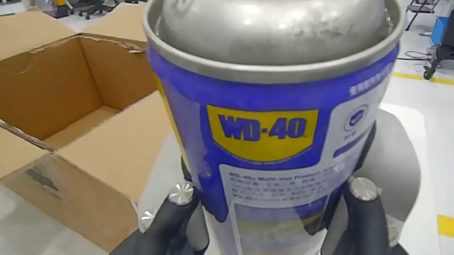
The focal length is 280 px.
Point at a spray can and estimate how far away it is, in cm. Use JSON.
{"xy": [272, 61], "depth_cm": 5.3}
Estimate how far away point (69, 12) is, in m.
3.951
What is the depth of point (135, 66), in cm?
46.7
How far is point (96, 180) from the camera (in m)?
0.205
